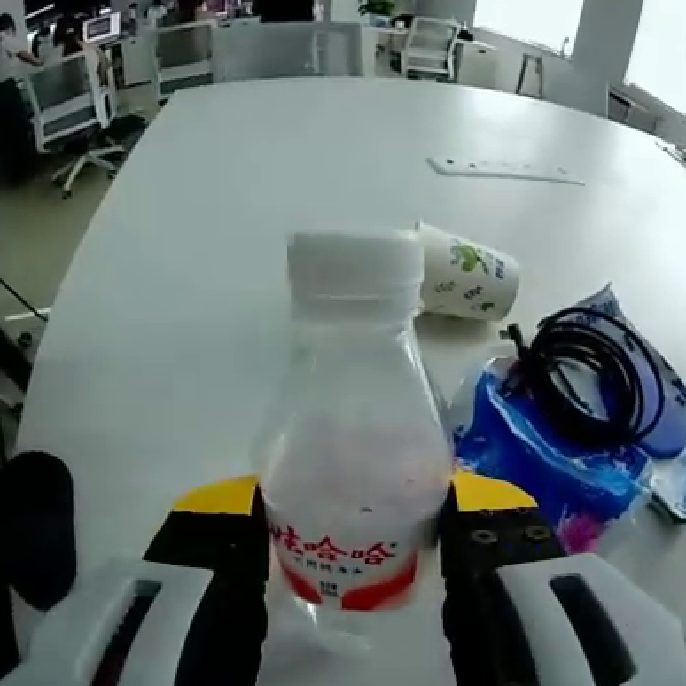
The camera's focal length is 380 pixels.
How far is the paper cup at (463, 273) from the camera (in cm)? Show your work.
Actual size ≈ 5.3 cm
Edges: (457, 315), (469, 242)
Size in pixels = sqrt((469 - 457)^2 + (315 - 242)^2) = 74 px
Distance from the camera = focal length * actual size / size in pixels = 380 * 5.3 / 74 = 27.2 cm
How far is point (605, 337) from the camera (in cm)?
25.4
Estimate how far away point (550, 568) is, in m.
0.05
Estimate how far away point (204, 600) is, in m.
0.05
